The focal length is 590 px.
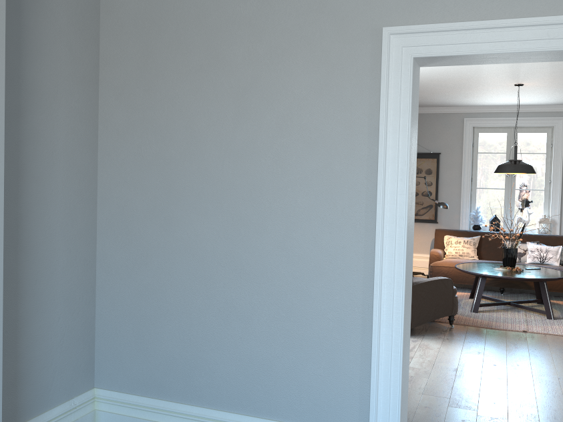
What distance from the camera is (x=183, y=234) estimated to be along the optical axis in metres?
3.02

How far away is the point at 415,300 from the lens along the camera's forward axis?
19.4ft

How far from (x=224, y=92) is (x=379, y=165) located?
86cm

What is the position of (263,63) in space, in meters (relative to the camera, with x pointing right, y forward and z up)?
(-0.09, 2.83, 0.71)

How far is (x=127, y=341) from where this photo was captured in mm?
3164

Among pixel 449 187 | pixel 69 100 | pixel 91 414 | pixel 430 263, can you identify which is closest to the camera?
pixel 69 100

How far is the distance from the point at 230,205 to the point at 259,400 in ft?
3.17

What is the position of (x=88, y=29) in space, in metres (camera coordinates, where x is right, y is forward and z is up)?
(-1.00, 3.06, 0.94)

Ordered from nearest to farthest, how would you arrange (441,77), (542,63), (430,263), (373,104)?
(373,104)
(542,63)
(441,77)
(430,263)

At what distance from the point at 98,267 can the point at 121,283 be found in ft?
0.56

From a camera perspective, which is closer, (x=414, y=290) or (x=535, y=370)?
(x=535, y=370)

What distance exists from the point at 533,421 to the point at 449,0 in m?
2.79

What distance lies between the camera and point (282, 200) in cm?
282

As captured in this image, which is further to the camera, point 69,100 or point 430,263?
point 430,263

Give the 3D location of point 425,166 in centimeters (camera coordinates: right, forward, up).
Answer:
(233, 959, 72)

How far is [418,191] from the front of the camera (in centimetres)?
965

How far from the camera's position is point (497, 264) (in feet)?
25.3

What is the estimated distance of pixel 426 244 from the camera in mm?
9685

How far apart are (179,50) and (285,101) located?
637 millimetres

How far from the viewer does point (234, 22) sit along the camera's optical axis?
287cm

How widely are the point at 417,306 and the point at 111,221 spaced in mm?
3688

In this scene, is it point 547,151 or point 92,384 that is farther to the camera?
point 547,151

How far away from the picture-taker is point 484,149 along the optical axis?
9349 millimetres
